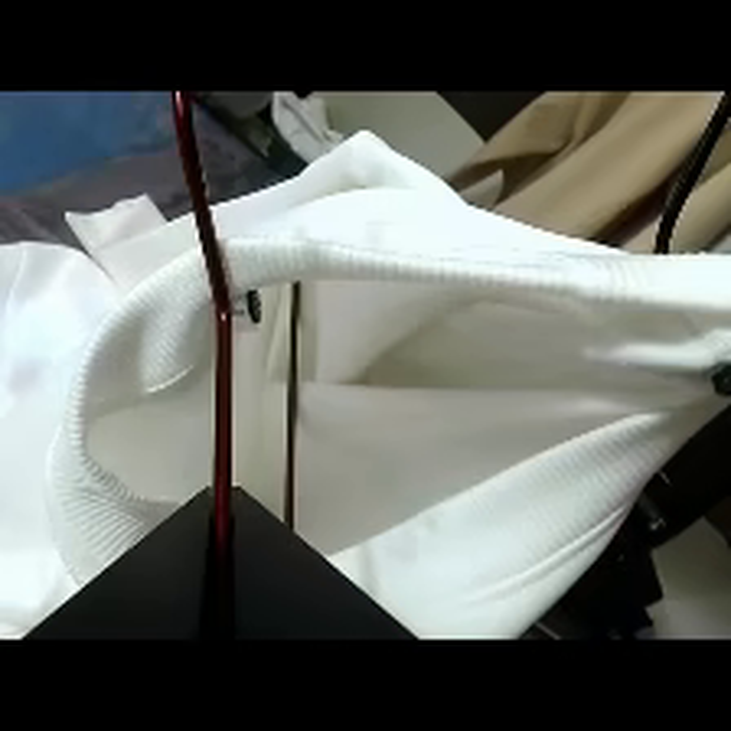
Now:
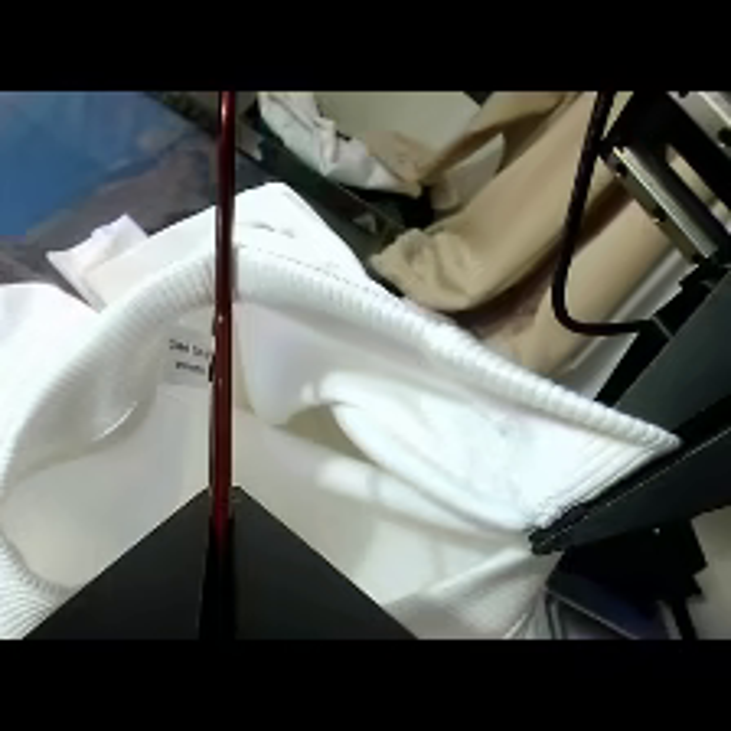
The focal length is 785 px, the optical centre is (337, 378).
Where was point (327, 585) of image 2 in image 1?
on the gripper
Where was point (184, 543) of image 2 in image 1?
on the gripper
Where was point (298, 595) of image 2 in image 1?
on the gripper
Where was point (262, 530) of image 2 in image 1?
on the gripper
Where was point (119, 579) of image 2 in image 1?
on the gripper
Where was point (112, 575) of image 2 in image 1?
on the gripper
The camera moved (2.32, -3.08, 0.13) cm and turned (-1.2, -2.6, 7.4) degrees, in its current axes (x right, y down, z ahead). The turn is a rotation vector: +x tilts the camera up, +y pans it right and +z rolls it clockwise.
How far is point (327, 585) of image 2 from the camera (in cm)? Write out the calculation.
Same point in image 1: it moves with the camera, so can't triangulate
Depth: about 11.4 cm
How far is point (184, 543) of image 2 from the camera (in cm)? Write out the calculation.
Same point in image 1: it moves with the camera, so can't triangulate
Depth: about 13.0 cm
